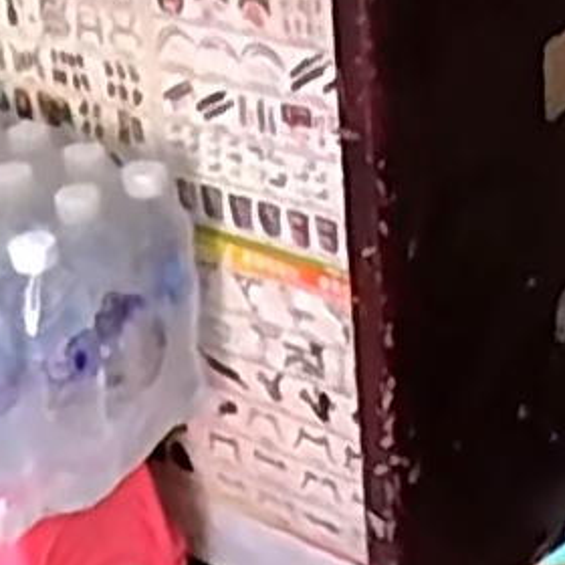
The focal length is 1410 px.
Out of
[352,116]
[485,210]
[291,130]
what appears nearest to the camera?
[352,116]

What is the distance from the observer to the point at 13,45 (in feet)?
3.712

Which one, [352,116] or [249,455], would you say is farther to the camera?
[249,455]

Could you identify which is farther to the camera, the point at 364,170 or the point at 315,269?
the point at 315,269

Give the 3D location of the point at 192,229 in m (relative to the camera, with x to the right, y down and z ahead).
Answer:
(-0.070, -0.042, 1.094)

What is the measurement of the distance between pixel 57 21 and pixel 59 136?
0.091m

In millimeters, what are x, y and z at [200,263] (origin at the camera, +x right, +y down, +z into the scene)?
(-65, -16, 1118)

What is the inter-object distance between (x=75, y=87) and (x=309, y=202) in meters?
0.230

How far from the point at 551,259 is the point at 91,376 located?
16.21 inches

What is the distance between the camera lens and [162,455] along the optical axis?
50.45 inches

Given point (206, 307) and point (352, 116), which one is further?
point (206, 307)

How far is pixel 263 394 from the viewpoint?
115.4cm

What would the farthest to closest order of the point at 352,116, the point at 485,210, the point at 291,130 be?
the point at 485,210, the point at 291,130, the point at 352,116

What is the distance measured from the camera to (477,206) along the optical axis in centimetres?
110.4

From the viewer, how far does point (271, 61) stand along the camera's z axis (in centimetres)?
96.8

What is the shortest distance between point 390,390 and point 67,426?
22.9 centimetres

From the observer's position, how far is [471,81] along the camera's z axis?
3.383 feet

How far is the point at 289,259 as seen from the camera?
1.058 m

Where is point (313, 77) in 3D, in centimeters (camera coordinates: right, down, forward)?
(2.1, -14.0, 95.4)

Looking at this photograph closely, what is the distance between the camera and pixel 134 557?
1.207 metres

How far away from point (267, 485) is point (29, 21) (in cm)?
43.3

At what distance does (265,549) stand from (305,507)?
0.275 ft

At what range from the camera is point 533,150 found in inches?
44.25
